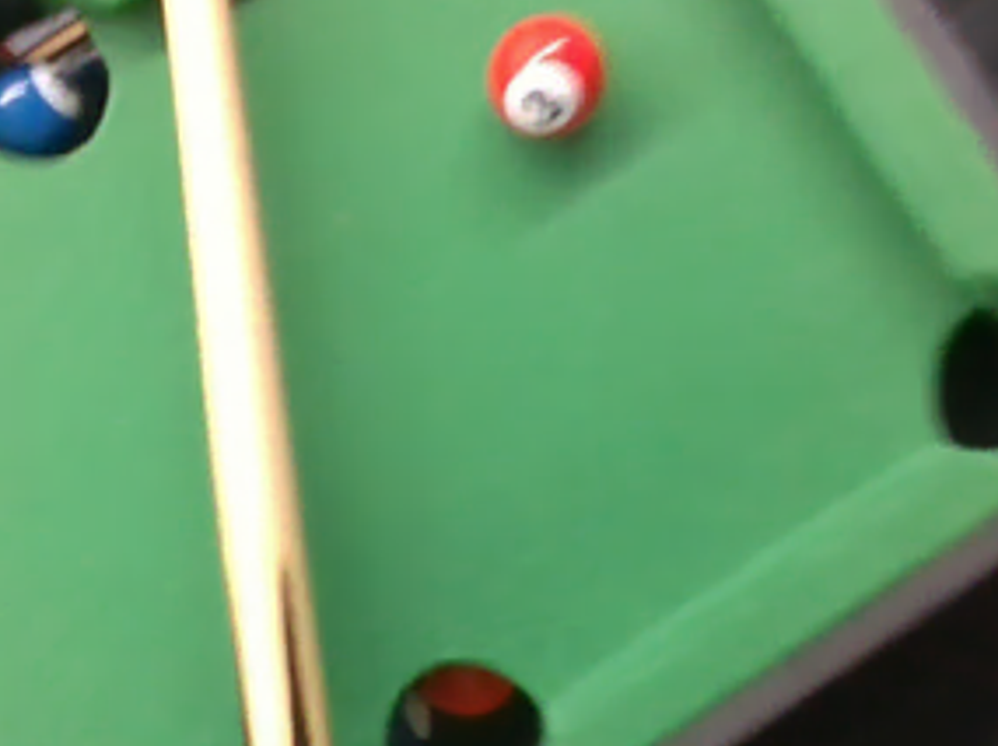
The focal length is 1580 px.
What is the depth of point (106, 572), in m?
0.337
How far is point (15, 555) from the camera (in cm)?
33.6
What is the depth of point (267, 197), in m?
0.340
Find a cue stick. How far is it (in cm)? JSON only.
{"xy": [243, 397], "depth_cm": 31.5}
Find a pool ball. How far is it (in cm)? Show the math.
Pixel: (548, 61)
Edge pixels: (546, 15), (546, 138)
Span in pixels = 138 - 15 = 123 px
Real span ~ 2.5 cm
Depth = focal length * real span / span in pixels = 1580 * 2.5 / 123 = 32.1 cm
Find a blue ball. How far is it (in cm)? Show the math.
Pixel: (33, 117)
Edge pixels: (27, 156), (46, 63)
Span in pixels = sqrt((46 - 27)**2 + (156 - 63)**2) = 95 px
Real span ~ 2.0 cm
Depth = focal length * real span / span in pixels = 1580 * 2.0 / 95 = 33.3 cm
